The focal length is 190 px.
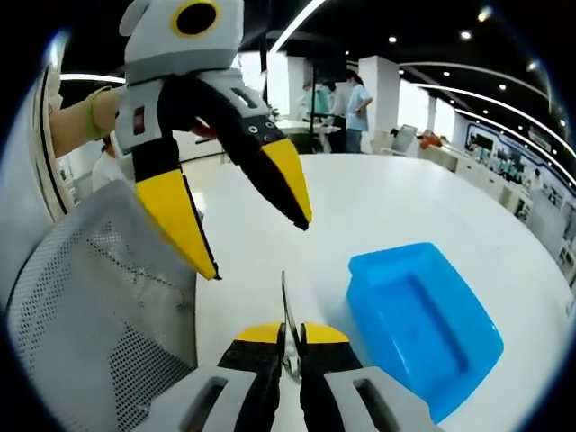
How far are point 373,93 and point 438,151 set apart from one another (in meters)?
1.660

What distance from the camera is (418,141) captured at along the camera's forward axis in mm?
2117

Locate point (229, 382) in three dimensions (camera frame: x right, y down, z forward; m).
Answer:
(-0.020, 0.049, 0.044)

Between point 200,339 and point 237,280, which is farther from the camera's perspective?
point 237,280

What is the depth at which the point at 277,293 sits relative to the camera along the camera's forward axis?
0.200 m

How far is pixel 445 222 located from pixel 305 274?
34.5 centimetres

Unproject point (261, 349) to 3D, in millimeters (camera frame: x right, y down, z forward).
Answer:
(-12, 51, 69)

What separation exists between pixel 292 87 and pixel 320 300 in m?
4.242

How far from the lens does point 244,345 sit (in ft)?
0.235

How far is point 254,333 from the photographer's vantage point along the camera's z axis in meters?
0.084

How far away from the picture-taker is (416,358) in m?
0.121

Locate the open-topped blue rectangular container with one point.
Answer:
[370,270]

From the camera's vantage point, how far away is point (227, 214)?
0.336 meters

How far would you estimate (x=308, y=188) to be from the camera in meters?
0.426

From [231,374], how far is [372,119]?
3867 mm

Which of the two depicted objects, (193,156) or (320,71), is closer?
(320,71)

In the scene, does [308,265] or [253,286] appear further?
[308,265]

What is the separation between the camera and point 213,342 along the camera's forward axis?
0.483ft
